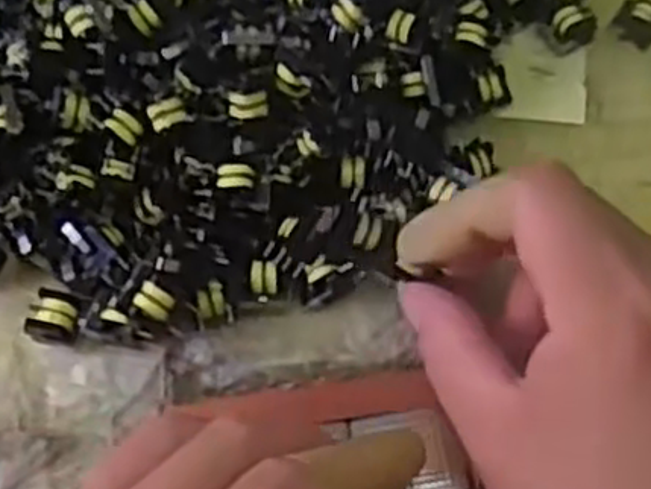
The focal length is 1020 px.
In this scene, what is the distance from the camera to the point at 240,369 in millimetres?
283

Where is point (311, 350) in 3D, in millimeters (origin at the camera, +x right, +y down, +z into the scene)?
(-4, 29, 284)

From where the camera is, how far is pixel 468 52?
31.7 cm

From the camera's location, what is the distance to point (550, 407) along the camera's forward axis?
22.9 centimetres

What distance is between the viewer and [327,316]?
0.289 meters

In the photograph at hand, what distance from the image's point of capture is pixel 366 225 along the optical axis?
0.917 feet

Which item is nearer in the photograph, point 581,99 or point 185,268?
point 185,268

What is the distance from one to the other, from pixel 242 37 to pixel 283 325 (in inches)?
3.25

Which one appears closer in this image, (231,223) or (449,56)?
(231,223)

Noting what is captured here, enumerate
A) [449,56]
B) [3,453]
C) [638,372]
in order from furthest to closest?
[449,56], [3,453], [638,372]

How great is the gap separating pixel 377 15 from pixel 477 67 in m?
0.035

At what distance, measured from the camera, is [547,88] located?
335 mm

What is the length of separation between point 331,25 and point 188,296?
0.296ft

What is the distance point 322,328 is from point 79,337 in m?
0.066

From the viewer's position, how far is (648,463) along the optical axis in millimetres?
215

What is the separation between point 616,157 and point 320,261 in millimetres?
106

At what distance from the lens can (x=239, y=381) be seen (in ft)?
0.926

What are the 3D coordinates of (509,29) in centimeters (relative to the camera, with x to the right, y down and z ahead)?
(6.2, -7.2, 34.6)

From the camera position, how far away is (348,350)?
0.285 m

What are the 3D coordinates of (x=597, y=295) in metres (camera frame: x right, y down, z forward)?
(0.059, 0.011, 0.221)

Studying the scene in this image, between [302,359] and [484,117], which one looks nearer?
[302,359]

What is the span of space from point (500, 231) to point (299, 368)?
0.073m

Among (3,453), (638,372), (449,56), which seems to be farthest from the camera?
(449,56)
